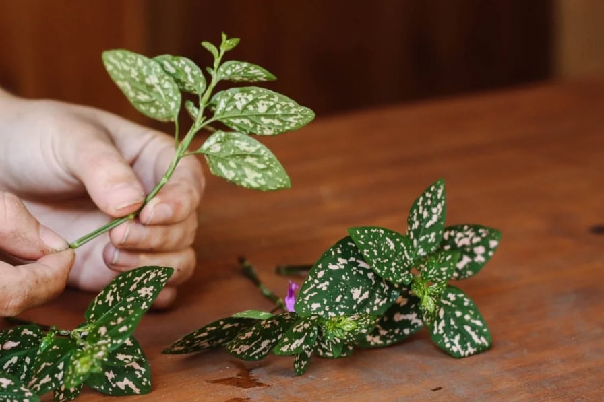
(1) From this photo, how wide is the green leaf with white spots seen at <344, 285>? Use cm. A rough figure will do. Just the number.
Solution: 3
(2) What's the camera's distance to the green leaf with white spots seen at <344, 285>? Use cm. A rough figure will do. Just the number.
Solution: 60
